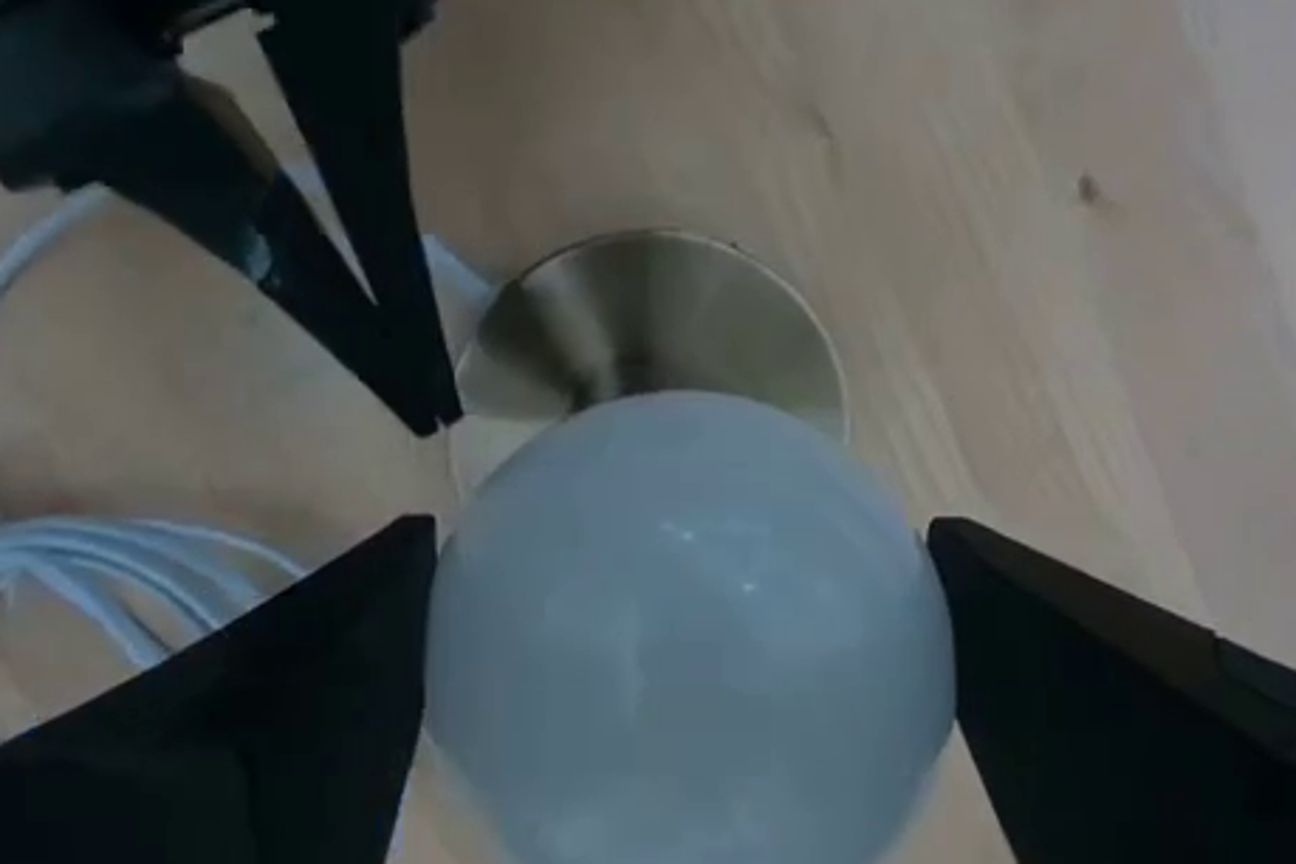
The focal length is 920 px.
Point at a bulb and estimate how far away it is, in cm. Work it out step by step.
Pixel: (693, 650)
Edges: (430, 640), (950, 640)
Apparent size = 950 − 430 = 520 px
Real size ≈ 5.4 cm
Distance from the camera = focal length × real size ÷ apparent size = 920 × 5.4 ÷ 520 = 9.6 cm
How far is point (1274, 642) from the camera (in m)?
0.240
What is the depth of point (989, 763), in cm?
9.1
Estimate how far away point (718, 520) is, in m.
0.091
